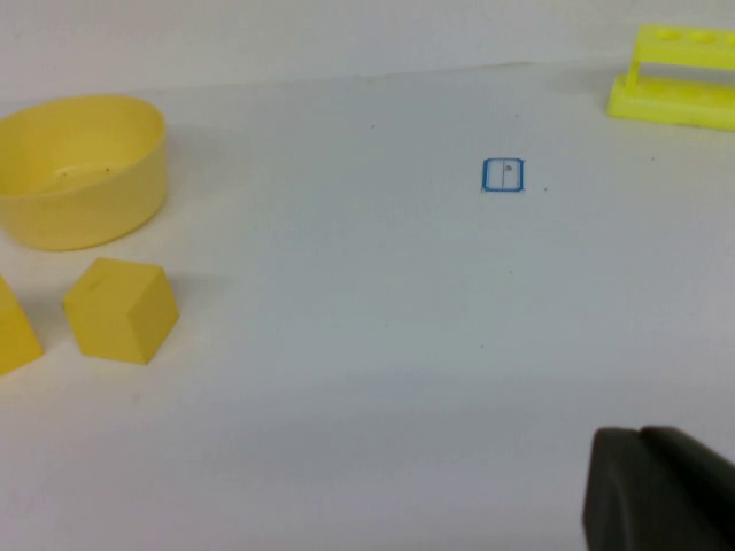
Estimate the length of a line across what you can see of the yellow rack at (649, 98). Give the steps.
True span: about 7.1 cm
Edge pixels: (670, 123), (678, 26)
Span in pixels = sqrt((678 - 670)^2 + (123 - 26)^2) = 97 px
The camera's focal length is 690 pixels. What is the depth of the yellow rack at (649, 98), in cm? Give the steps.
Depth = focal length * true span / span in pixels = 690 * 7.1 / 97 = 50.5 cm
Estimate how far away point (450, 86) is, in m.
0.575
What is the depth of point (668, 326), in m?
0.359
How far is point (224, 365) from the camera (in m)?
0.359
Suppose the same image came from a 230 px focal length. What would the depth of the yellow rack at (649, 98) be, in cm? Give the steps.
Depth = focal length * true span / span in pixels = 230 * 7.1 / 97 = 16.8 cm
